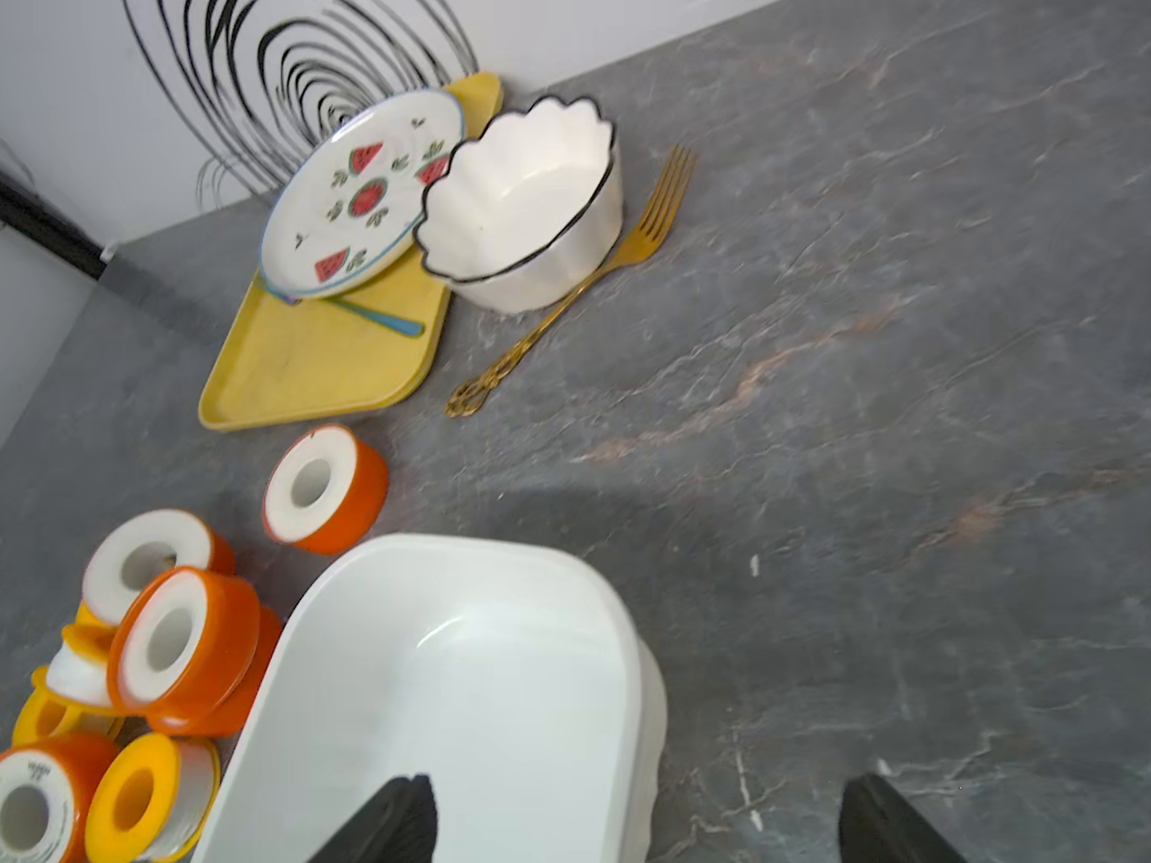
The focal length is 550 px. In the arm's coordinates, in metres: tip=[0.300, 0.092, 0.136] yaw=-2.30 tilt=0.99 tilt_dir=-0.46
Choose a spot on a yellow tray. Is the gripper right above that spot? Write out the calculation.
Yellow tray: pixel (303, 363)
Going straight down, the gripper lands at: (767, 798)
Gap right in the image: about -0.319 m
Gap up in the image: about 0.270 m
Image right, in the arm's axes = (cos(yaw), sin(yaw)) = (cos(-2.30), sin(-2.30)) = (-0.666, -0.746)
Image up, in the arm's axes = (-sin(yaw), cos(yaw)) = (0.746, -0.666)
Move = gap right * image right + gap up * image up = -0.319 * (-0.666, -0.746) + 0.270 * (0.746, -0.666) = (0.414, 0.058) m
Goal = tip + move = (0.300, 0.092) + (0.414, 0.058) = (0.714, 0.150) m
Length of the move = sqrt(0.414^2 + 0.058^2) = 0.418 m
Lined up (within 0.02 m)? 0.418 >= 0.02, so no
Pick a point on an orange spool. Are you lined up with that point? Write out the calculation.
Orange spool: pixel (30, 797)
Going straight down, the gripper lands at: (767, 798)
Gap right in the image: about -0.393 m
Gap up in the image: about -0.003 m
Image right, in the arm's axes = (cos(yaw), sin(yaw)) = (cos(-2.30), sin(-2.30)) = (-0.666, -0.746)
Image up, in the arm's axes = (-sin(yaw), cos(yaw)) = (0.746, -0.666)
Move = gap right * image right + gap up * image up = -0.393 * (-0.666, -0.746) + (-0.003) * (0.746, -0.666) = (0.260, 0.295) m
Goal = tip + move = (0.300, 0.092) + (0.260, 0.295) = (0.560, 0.387) m
Length of the move = sqrt(0.260^2 + 0.295^2) = 0.393 m
Lined up (within 0.02 m)? 0.393 >= 0.02, so no
